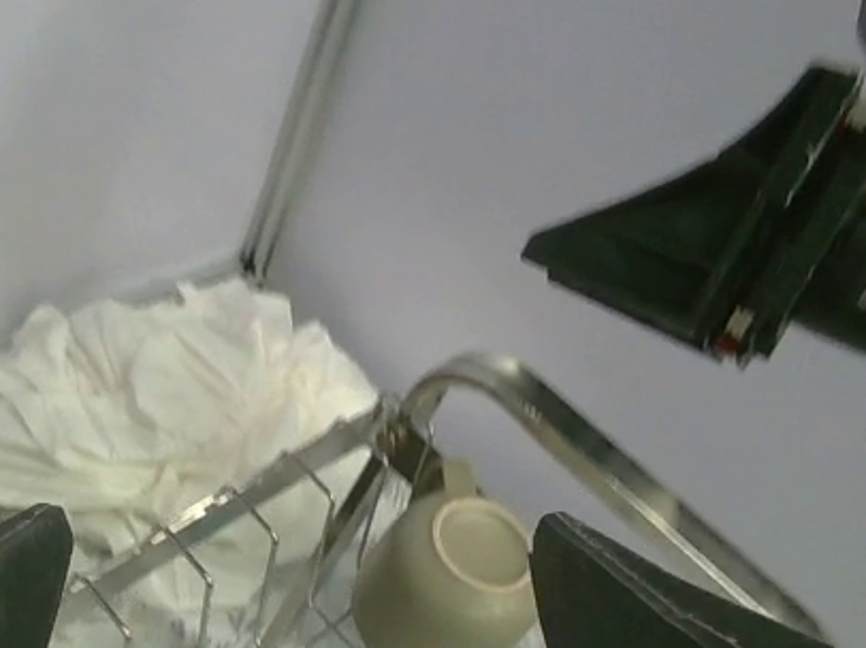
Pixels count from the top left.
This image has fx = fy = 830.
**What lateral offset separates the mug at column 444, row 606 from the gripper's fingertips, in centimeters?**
5cm to the right

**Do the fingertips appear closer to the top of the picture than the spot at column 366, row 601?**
yes

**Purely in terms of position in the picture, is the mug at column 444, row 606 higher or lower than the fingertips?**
lower

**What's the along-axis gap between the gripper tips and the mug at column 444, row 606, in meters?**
0.05m

